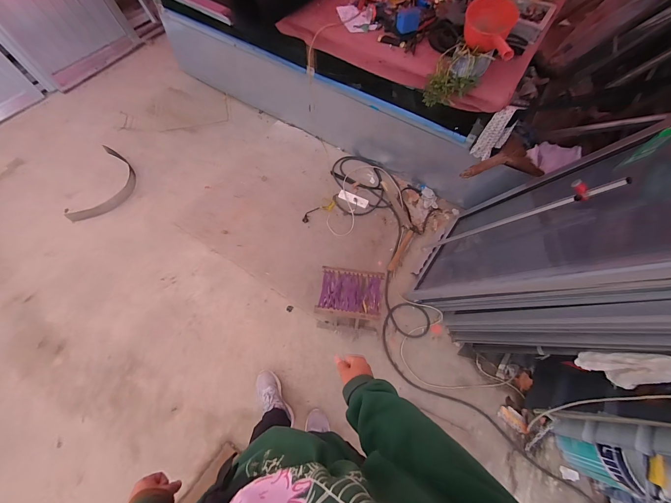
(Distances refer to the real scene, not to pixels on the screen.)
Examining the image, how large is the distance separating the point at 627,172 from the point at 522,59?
2.150 feet

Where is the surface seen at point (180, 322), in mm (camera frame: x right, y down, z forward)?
(-785, 364, 1488)

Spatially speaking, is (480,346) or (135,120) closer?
(480,346)

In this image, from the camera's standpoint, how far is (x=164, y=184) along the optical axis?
5.965 ft

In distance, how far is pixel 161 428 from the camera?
50.71 inches

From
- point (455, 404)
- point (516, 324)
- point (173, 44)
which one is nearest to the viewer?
point (516, 324)

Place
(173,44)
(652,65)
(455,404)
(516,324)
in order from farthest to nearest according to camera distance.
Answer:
(173,44) → (652,65) → (455,404) → (516,324)

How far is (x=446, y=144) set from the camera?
181.6cm

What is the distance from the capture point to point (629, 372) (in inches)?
32.60

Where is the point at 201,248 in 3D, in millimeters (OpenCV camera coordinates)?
(-738, -17, 1621)

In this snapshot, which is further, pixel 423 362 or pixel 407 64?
pixel 423 362

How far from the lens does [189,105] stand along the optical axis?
2.085 m

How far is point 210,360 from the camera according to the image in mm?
1421

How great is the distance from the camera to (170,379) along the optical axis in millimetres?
1386

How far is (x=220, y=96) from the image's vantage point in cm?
212.4

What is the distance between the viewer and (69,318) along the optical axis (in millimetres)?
1491

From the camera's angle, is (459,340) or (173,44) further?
(173,44)

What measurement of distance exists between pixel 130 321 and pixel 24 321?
53.8 cm

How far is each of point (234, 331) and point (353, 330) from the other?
0.600 m

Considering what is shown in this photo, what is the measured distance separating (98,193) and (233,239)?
3.013 ft

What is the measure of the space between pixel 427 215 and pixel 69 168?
223.6cm

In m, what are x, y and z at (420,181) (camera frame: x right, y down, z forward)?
(0.535, -0.438, 1.849)

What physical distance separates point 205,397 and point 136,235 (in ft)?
3.179
